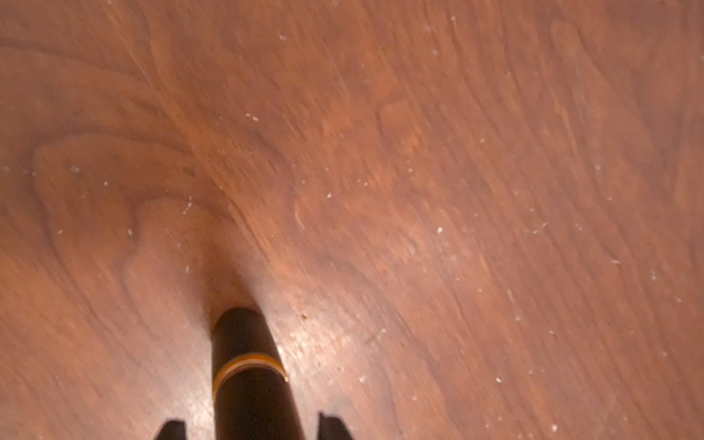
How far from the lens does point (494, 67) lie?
15.8 centimetres

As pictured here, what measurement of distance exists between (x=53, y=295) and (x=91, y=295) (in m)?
0.011

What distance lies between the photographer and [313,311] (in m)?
0.155

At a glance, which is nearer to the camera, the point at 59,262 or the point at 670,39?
the point at 59,262

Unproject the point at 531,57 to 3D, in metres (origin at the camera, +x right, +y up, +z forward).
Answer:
(0.058, 0.052, 0.163)

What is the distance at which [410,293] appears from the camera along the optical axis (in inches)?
6.63

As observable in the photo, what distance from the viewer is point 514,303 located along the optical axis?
18.7cm

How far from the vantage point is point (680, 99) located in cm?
19.2

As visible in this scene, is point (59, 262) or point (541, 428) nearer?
point (59, 262)

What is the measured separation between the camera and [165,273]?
0.132 metres

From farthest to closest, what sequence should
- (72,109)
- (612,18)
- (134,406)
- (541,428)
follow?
(541,428) > (612,18) > (134,406) > (72,109)

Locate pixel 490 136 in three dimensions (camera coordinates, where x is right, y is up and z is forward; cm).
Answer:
(4.5, 2.7, 16.5)

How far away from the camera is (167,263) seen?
13.2cm

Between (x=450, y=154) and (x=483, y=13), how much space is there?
1.72 inches

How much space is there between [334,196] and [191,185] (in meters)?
0.046

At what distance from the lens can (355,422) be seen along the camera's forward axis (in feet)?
0.568

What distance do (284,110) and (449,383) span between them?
0.115 m

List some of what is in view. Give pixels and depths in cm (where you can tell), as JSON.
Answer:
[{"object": "lipstick", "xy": [254, 432]}, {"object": "wooden table", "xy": [249, 43], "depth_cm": 12.5}]
